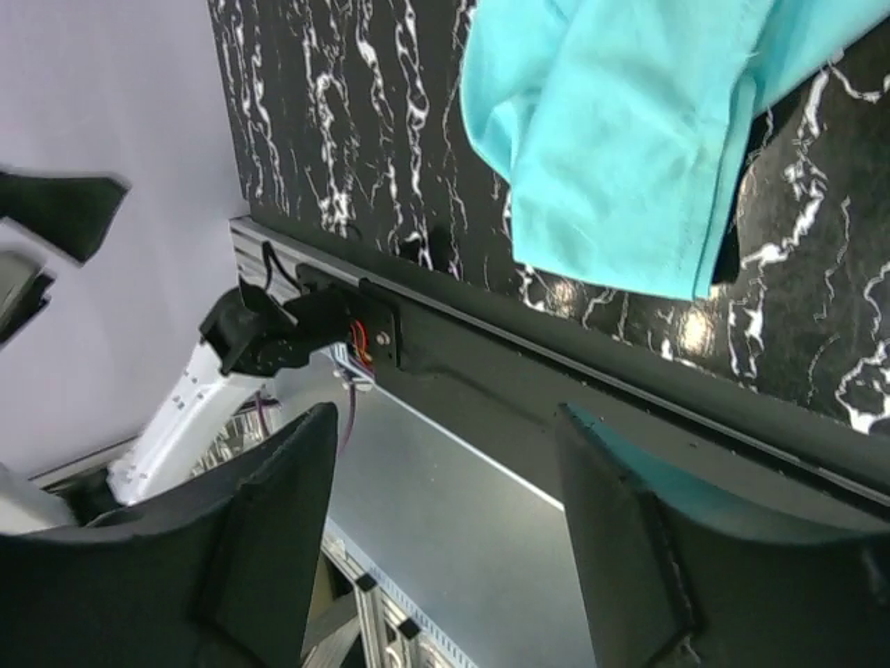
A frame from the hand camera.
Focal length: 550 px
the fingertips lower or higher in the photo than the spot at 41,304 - Lower
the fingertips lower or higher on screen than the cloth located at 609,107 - Lower
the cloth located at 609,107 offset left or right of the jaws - Right 8.2 centimeters
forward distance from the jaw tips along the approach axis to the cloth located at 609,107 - 18.0 centimeters
